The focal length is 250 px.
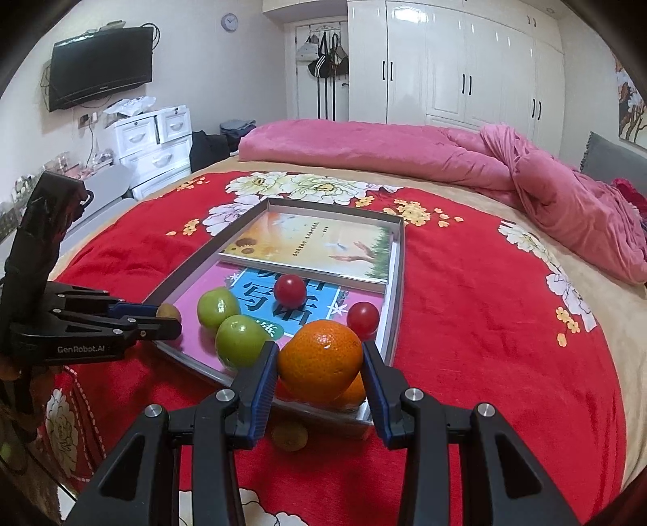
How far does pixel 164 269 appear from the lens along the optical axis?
29.9 centimetres

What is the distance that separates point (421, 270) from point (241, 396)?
0.851 feet

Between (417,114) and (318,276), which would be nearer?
(318,276)

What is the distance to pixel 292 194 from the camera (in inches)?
18.11

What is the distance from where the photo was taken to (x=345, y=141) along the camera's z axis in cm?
67.0

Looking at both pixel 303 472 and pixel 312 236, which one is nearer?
pixel 303 472

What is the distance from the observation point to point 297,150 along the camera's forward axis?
0.69 meters

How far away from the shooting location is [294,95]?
2651 mm

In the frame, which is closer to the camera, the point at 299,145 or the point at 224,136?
the point at 299,145

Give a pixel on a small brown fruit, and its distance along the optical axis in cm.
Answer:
(289,435), 13.5 cm

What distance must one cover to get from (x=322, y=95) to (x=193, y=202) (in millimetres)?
3143

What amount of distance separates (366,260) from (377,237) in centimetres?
6.4

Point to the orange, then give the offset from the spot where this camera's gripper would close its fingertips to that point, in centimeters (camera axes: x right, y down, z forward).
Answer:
(320,359), offset (-0.1, -0.5, -3.1)

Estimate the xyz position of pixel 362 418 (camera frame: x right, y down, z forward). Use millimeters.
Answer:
(28, 90, 146)

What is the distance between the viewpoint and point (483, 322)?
216 mm

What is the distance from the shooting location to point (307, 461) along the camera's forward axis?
0.431ft

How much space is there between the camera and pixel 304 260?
281 millimetres

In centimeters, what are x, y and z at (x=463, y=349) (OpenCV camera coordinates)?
(13.0, 6.1, 19.5)

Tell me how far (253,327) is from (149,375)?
0.397ft
